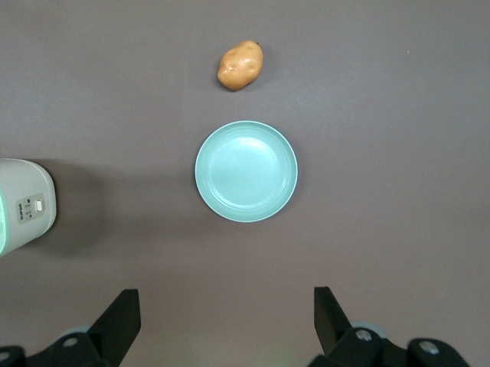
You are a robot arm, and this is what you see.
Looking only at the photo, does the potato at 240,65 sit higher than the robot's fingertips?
Yes.
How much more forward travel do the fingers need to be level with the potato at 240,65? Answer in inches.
Around 15.0 in forward.
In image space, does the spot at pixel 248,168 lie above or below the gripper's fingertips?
In the picture, the spot at pixel 248,168 is above the gripper's fingertips.
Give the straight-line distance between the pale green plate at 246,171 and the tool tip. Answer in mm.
It's 435 mm.
